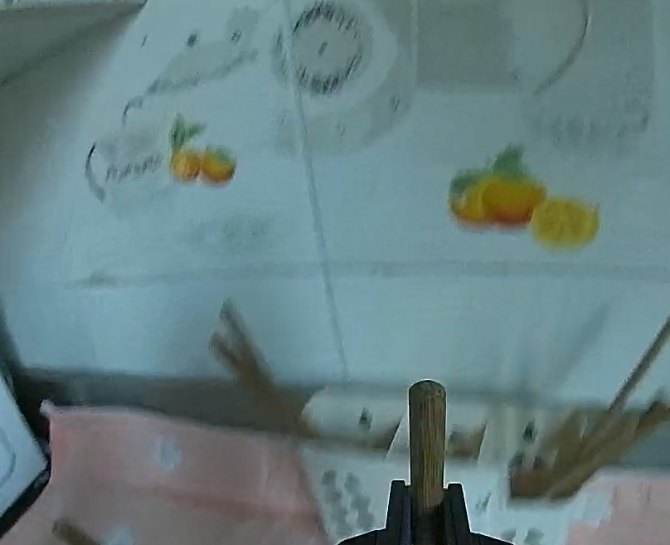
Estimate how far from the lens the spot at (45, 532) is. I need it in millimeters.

Somewhere near 460 mm.

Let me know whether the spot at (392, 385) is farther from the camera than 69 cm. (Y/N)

N

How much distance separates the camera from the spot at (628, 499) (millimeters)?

Roughly 315 mm.

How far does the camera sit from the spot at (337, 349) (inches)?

Roughly 16.3 in.

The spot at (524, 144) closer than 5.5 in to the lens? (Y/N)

N

